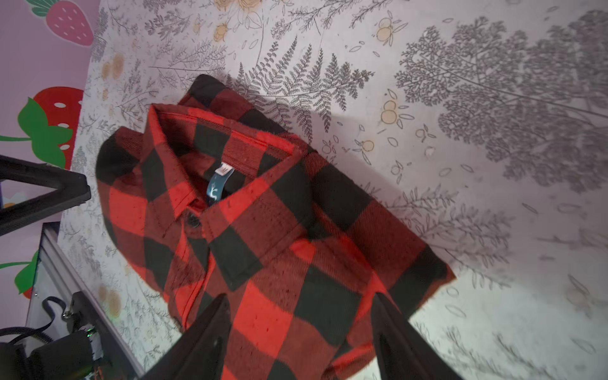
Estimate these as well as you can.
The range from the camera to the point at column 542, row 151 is 12 cm.
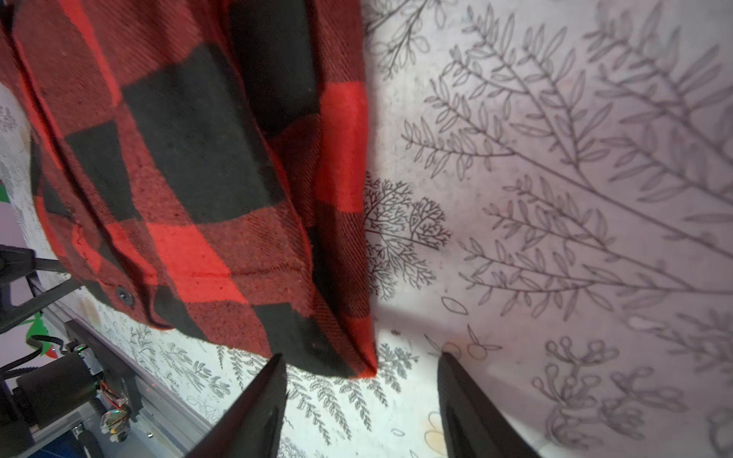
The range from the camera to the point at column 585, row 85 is 6 cm.
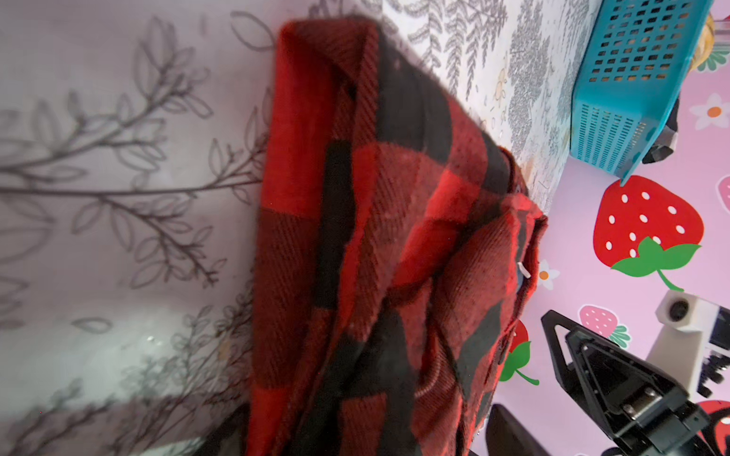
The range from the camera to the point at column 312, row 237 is 8 cm.
